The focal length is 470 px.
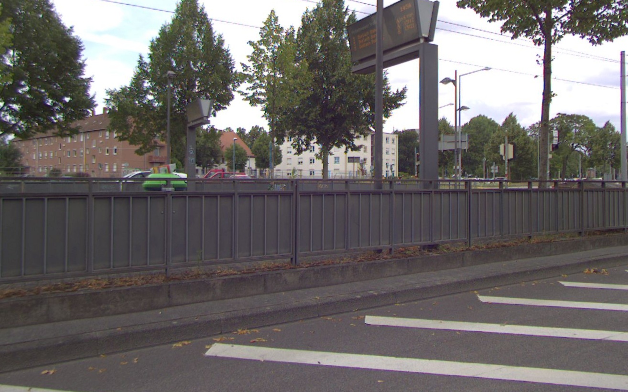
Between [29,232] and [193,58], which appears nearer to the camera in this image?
[29,232]

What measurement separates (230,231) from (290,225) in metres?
0.71

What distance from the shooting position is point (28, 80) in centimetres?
2375

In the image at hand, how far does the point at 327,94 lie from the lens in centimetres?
3162

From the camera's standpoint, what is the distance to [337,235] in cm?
570

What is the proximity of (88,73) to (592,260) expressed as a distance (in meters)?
26.8

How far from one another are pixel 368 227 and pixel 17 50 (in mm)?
23148

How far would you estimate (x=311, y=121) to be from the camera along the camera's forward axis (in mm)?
32107

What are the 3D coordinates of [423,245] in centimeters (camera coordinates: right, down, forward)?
(152, 66, 656)

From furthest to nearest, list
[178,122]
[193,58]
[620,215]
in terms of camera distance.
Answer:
1. [178,122]
2. [193,58]
3. [620,215]

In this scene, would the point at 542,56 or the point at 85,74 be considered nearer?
the point at 542,56

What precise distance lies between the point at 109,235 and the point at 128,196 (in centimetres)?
38

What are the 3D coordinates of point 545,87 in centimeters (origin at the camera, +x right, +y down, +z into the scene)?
(417, -189, 836)

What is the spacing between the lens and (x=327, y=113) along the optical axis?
103 feet

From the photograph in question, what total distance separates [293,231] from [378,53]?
98.4 inches

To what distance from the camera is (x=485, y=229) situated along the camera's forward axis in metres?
7.06

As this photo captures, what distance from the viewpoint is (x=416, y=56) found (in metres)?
6.44

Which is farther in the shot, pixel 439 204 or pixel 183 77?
pixel 183 77

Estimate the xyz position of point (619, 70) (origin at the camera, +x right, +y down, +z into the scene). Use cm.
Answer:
(1901, -747, 2873)

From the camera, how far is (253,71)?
1923 cm

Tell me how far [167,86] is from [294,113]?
8.58m

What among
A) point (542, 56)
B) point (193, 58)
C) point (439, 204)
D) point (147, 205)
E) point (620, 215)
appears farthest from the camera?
point (193, 58)

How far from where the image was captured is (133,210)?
4.52 meters
